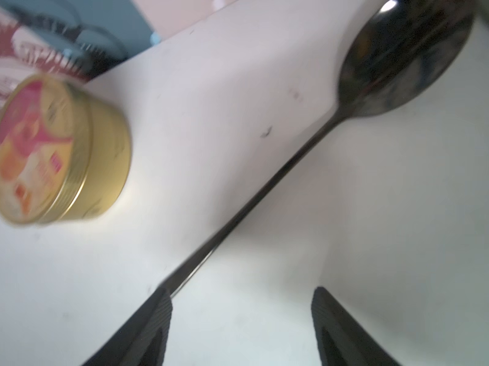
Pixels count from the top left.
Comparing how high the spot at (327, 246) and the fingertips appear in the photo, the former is higher.
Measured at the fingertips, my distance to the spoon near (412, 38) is 132 millimetres.
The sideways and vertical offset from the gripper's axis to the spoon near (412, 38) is 74 millimetres to the right and 100 millimetres up.
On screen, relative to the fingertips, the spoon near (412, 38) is higher.
